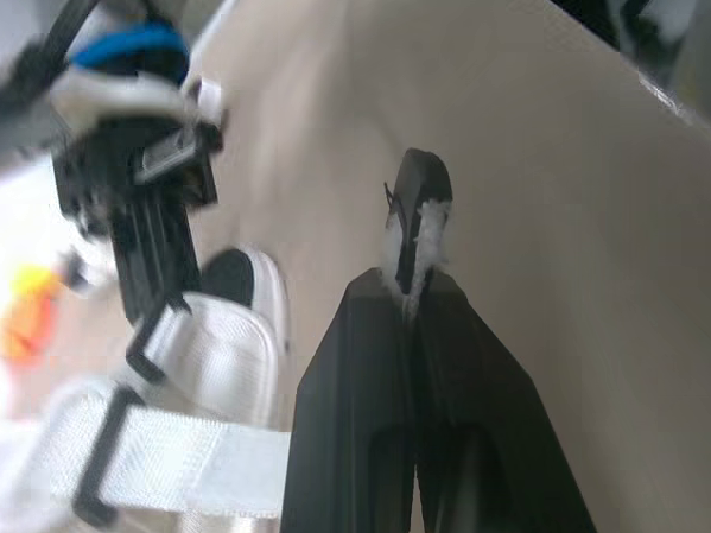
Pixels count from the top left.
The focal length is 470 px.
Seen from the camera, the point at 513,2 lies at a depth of 17.6 centimeters.
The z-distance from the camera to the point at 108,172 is 16.5 centimeters.
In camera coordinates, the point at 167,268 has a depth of 17.6 centimeters.
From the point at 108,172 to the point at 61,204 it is 2.6 centimeters.
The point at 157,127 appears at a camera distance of 17.3 centimeters.
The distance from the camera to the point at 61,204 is 17.4 centimeters.
